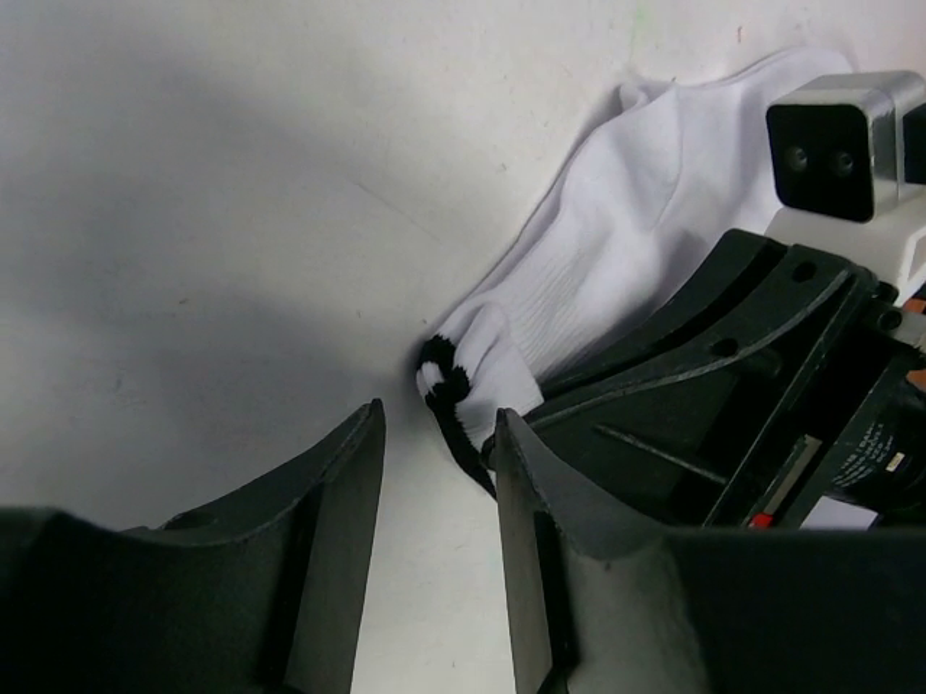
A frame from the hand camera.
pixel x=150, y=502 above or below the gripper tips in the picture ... below
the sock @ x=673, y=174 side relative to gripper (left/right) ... right
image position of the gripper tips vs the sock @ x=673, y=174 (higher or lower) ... lower
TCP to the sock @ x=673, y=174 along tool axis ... 10.6 centimetres
